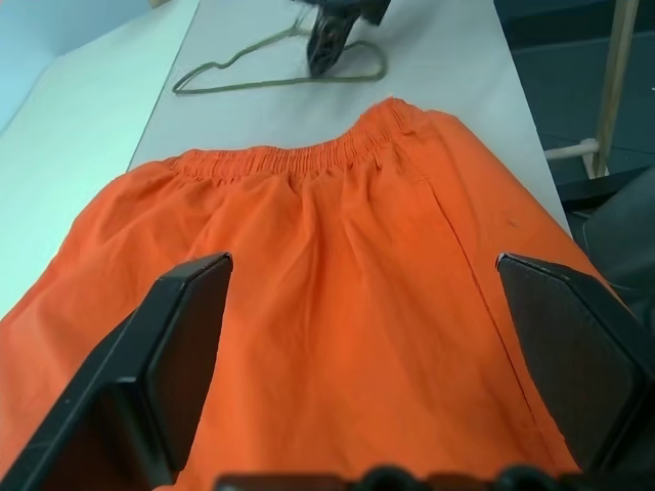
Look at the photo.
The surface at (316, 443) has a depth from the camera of nineteen centimetres.
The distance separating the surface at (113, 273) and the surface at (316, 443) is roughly twenty centimetres.
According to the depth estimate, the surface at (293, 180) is thirty centimetres from the camera.
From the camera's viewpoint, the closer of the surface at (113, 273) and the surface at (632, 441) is the surface at (632, 441).
